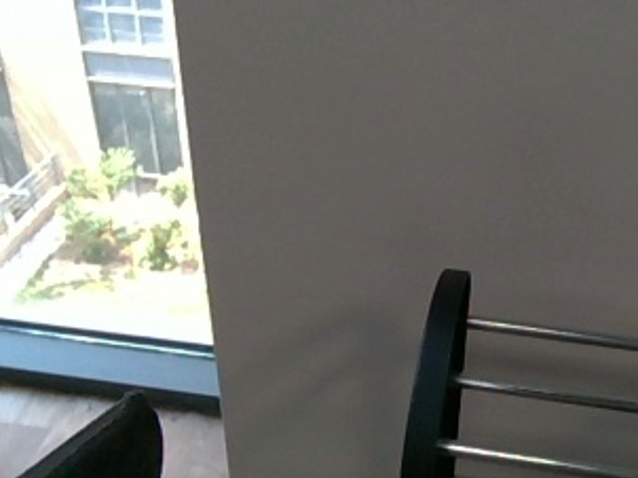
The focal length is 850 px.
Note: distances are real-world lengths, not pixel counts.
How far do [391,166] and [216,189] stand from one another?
12.2cm

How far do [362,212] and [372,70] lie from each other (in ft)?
0.314

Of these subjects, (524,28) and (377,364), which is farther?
(377,364)

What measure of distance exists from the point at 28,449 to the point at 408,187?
0.723 meters

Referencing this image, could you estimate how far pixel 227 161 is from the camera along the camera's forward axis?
553 millimetres

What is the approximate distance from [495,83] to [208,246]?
0.761 feet

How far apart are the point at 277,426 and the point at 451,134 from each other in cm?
29.6

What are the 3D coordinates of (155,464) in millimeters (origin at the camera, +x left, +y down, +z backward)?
(19, 26, -101)

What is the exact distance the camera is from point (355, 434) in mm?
657

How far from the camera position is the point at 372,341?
597mm

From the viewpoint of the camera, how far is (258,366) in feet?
2.112

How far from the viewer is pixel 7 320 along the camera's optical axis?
1232 mm

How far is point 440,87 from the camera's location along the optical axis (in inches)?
19.20

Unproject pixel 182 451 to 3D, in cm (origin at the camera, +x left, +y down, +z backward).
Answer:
(16.3, 25.8, -105.0)

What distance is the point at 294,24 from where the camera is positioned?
0.492m

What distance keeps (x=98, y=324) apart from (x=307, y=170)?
74.5 centimetres

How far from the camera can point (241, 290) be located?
60.8 cm

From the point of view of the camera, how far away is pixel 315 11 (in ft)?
1.589

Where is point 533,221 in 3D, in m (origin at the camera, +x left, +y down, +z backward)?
(-0.134, -0.011, -0.517)

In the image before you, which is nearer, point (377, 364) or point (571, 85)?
point (571, 85)
